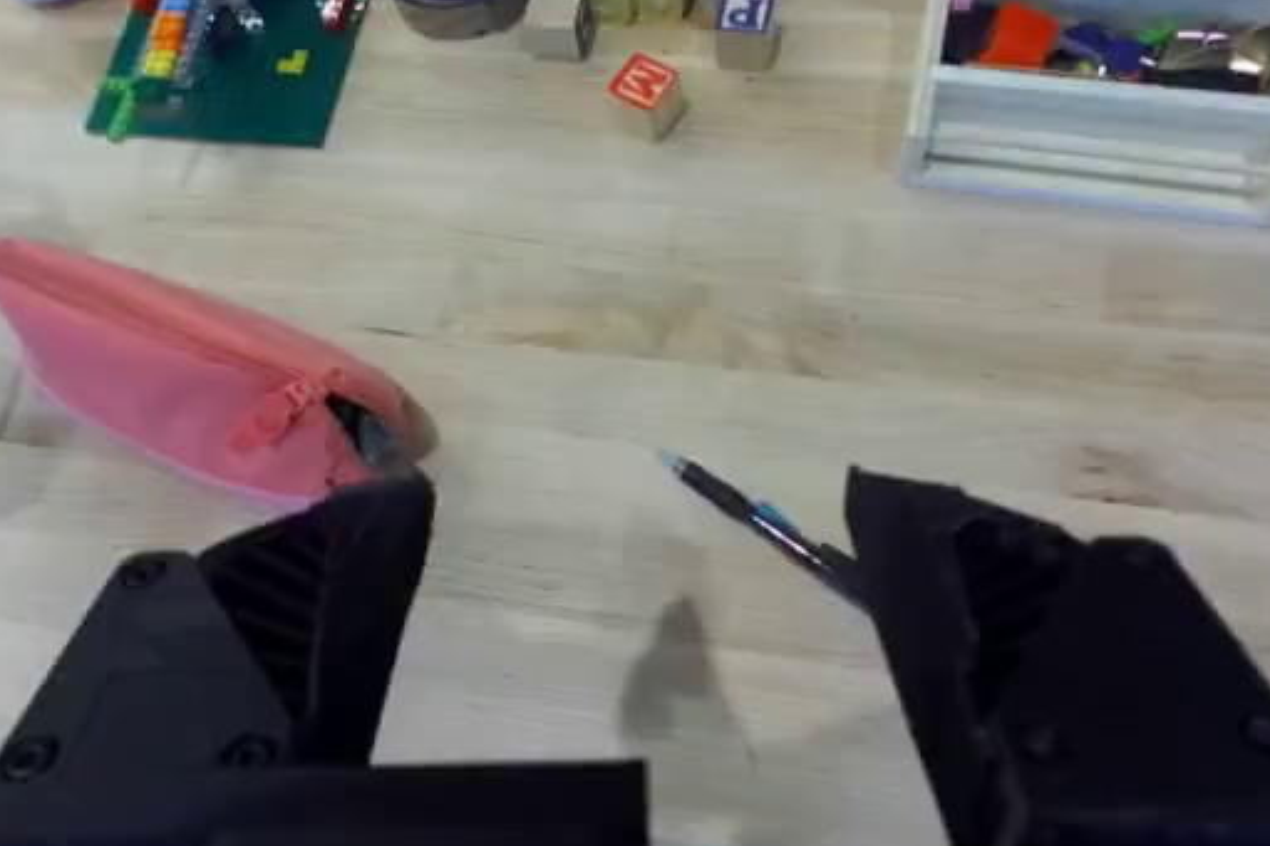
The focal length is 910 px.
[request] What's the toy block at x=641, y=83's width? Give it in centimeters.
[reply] Around 4.1 centimeters
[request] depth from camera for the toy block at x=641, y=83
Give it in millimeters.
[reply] Around 484 millimeters
